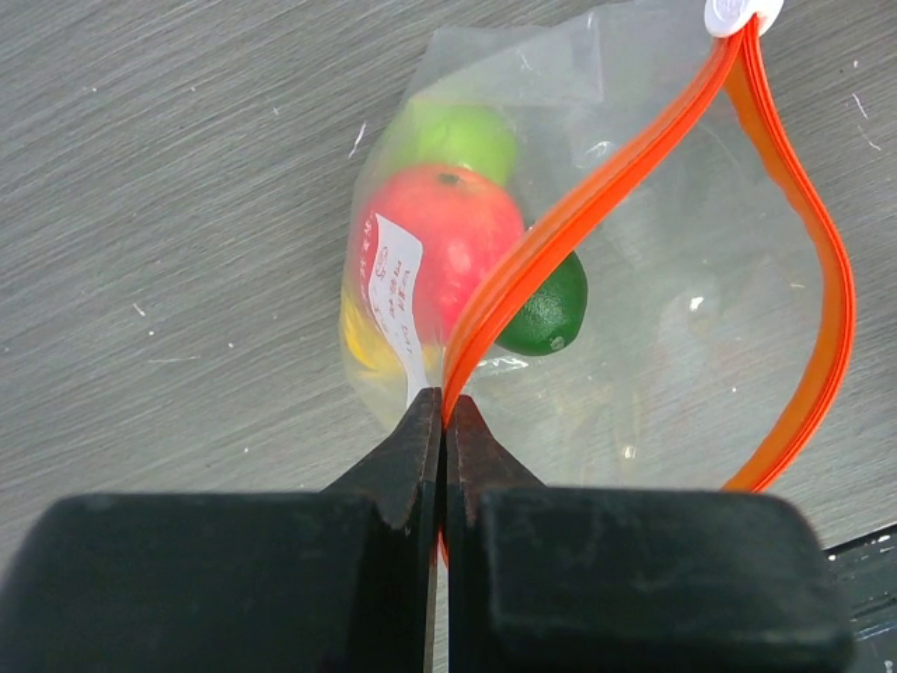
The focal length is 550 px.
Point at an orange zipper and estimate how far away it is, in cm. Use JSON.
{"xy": [733, 66], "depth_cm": 13.0}
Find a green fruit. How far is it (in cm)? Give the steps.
Pixel: (543, 328)
Endpoints: (520, 354), (586, 280)
Size in pixels = √((586 − 520)² + (354 − 280)²) = 99 px
Real size ≈ 5.2 cm
Depth = focal length × real size ÷ size in pixels = 550 × 5.2 ÷ 99 = 28.9 cm
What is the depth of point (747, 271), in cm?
35.0
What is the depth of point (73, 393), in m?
0.38
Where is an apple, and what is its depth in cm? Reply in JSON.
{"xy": [466, 220], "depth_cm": 21.7}
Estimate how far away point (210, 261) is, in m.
0.36
